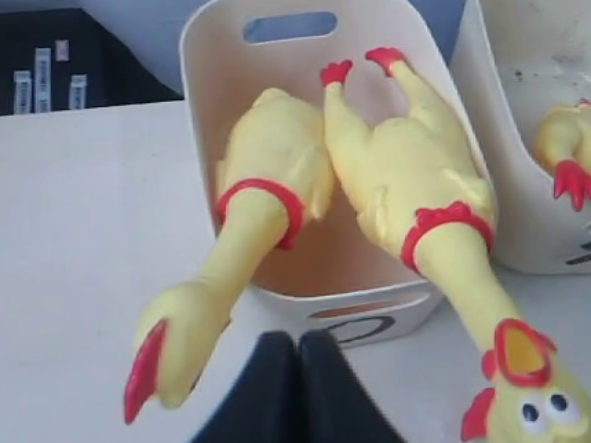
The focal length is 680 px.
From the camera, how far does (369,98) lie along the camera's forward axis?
0.58 m

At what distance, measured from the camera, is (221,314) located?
1.094ft

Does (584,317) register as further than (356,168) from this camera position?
Yes

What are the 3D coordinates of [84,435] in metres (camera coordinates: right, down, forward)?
(-0.147, 0.149, 0.481)

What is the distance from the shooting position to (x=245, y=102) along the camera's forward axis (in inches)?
22.20

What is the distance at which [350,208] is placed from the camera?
570mm

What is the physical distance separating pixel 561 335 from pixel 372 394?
0.516 feet

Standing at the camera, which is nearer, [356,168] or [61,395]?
[356,168]

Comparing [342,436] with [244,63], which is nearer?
[342,436]

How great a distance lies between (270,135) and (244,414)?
0.36 metres

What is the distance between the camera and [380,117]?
579 mm

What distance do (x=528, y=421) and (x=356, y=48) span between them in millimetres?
361

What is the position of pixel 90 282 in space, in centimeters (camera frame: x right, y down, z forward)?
(-16.1, 4.8, 53.3)

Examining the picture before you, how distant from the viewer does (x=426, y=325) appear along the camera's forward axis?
0.53 meters

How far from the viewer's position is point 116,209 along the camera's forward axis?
56.4 cm

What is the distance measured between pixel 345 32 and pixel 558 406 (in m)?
0.36

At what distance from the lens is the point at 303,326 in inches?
17.23

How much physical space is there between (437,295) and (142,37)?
510 mm

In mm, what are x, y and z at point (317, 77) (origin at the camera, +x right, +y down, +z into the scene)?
(19, -124, 578)

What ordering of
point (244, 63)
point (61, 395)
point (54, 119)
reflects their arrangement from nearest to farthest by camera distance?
point (61, 395), point (244, 63), point (54, 119)

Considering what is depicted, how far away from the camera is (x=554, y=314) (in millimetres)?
542

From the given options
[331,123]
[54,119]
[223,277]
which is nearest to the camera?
[223,277]

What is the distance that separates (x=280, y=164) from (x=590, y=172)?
0.22 m
